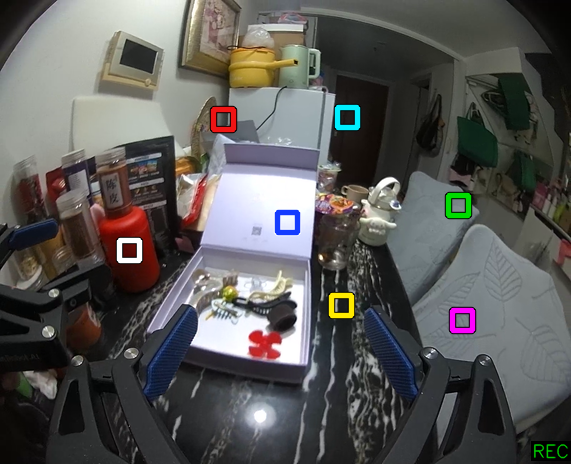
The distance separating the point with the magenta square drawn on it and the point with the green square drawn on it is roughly 17 in.
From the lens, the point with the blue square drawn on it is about 18 in away.
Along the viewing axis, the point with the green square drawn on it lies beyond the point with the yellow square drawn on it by 6 in.
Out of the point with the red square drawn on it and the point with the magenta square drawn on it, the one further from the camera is the point with the red square drawn on it.
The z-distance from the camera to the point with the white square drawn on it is 13 in.
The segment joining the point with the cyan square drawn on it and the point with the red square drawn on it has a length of 116 in.
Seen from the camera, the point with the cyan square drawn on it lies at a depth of 124 in.
